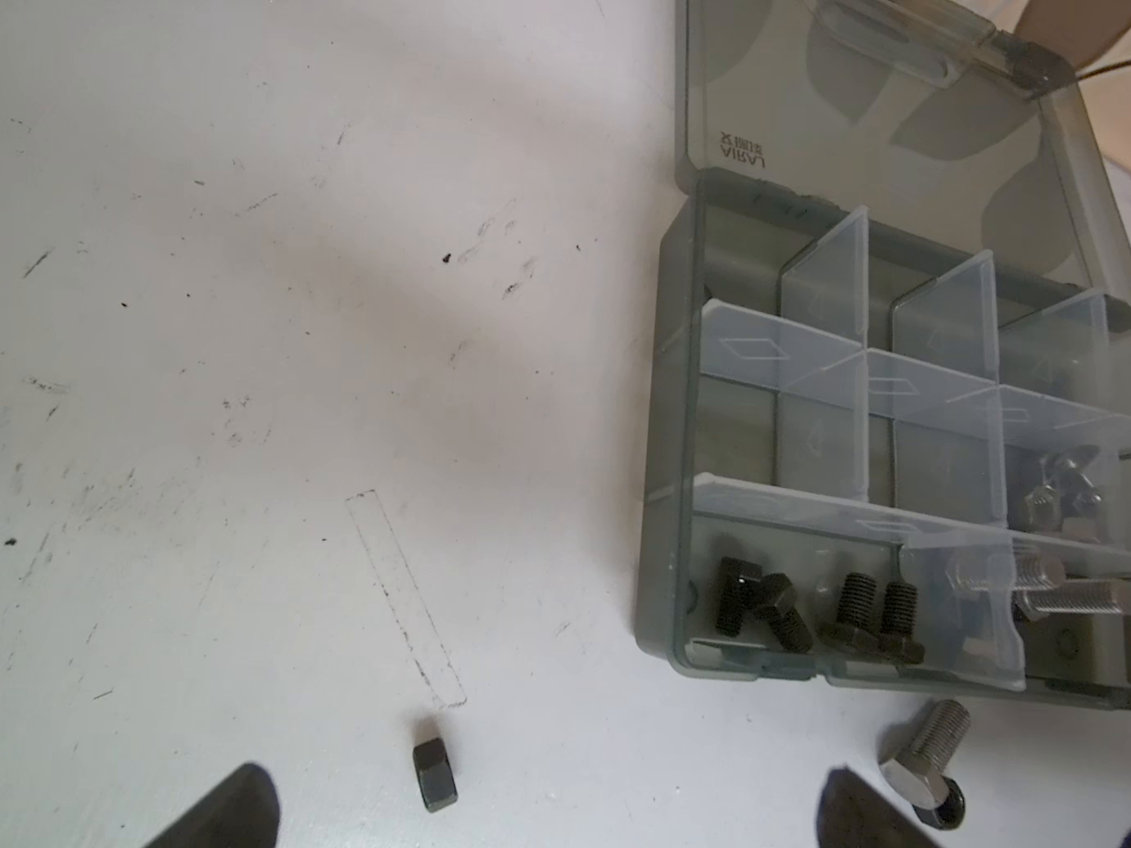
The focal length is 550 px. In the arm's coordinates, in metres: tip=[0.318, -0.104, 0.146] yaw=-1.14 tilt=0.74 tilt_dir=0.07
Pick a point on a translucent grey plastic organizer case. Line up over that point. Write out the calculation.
Translucent grey plastic organizer case: pixel (907, 332)
Going straight down, the gripper lands at: (446, 695)
Gap right in the picture: about 0.243 m
Gap up in the picture: about 0.171 m
Picture right, in the arm's axes = (cos(yaw), sin(yaw)) = (cos(-1.14), sin(-1.14)) = (0.418, -0.909)
Picture up, in the arm's axes = (-sin(yaw), cos(yaw)) = (0.909, 0.418)
Move = gap right * picture right + gap up * picture up = 0.243 * (0.418, -0.909) + 0.171 * (0.909, 0.418) = (0.257, -0.149) m
Goal = tip + move = (0.318, -0.104) + (0.257, -0.149) = (0.575, -0.253) m
Distance to move = sqrt(0.257^2 + (-0.149)^2) = 0.297 m
Lined up before the move (within 0.02 m)? 0.297 >= 0.02, so no
